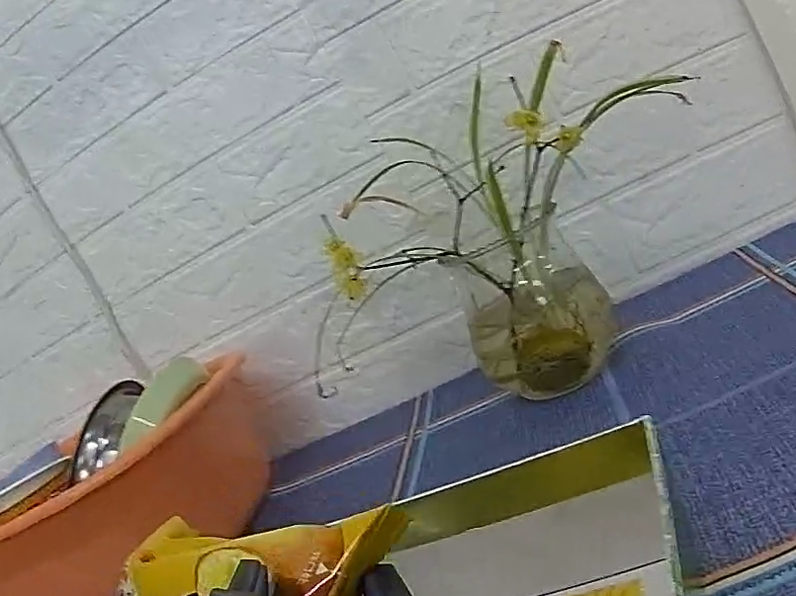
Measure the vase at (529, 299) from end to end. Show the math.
Real size ≈ 12.0 cm
Opposite edges: (499, 236), (572, 389)
Apparent size = √((572 - 499)² + (389 - 236)²) = 170 px
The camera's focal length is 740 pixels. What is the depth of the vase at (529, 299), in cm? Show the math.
Depth = focal length × real size / apparent size = 740 × 12.0 / 170 = 52.2 cm
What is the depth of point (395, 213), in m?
0.615
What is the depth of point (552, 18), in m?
0.535
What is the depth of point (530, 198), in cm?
51.4
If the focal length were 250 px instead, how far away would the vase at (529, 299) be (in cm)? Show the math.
Depth = focal length × real size / apparent size = 250 × 12.0 / 170 = 17.6 cm
